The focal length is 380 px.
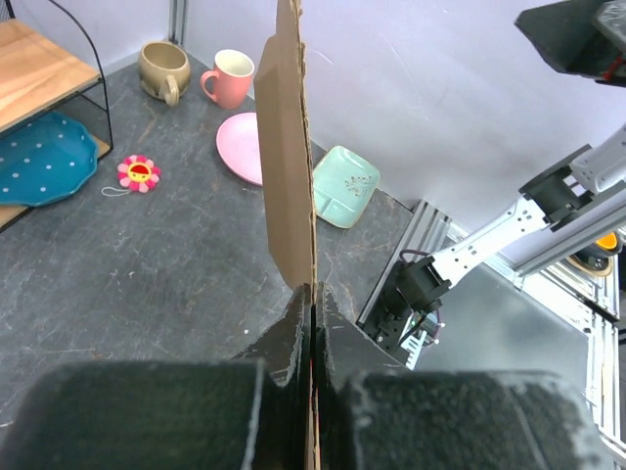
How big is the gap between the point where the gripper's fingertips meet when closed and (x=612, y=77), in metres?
0.351

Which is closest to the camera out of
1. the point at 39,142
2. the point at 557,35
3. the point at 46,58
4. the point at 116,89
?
the point at 557,35

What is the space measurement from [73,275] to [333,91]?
24.23 inches

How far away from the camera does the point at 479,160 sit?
0.795m

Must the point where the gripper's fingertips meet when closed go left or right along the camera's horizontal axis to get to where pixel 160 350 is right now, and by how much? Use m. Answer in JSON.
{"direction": "left", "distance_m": 0.231}

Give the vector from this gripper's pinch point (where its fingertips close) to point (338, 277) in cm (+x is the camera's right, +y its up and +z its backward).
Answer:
(4.1, -6.1, -59.1)

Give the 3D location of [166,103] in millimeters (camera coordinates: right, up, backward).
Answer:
(-304, 266, -763)

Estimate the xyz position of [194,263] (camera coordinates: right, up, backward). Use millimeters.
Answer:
(-211, -47, -649)

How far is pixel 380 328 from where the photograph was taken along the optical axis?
702 mm

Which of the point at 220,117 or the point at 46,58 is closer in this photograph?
the point at 46,58

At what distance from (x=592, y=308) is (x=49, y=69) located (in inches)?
48.06

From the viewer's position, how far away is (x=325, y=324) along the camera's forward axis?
9.7cm

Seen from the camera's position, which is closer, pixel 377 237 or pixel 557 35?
pixel 557 35

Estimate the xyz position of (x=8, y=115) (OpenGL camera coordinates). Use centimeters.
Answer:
(-39.5, 15.4, -48.3)

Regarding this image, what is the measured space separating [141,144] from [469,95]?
63.0cm

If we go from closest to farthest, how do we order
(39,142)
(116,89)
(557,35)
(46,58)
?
(557,35) → (46,58) → (39,142) → (116,89)

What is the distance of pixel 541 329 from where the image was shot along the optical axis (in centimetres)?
86.1

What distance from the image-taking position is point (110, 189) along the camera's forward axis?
0.662 metres

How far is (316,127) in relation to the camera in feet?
3.057

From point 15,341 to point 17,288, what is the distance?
0.077m

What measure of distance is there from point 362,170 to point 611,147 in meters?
0.477

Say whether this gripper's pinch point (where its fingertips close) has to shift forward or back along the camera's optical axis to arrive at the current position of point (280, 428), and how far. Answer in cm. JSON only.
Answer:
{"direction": "back", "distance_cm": 9.4}

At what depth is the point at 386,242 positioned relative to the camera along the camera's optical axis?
2.721 ft

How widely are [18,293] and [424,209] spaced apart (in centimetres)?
79.7

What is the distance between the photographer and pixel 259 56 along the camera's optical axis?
854 millimetres

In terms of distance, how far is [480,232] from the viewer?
0.621 metres
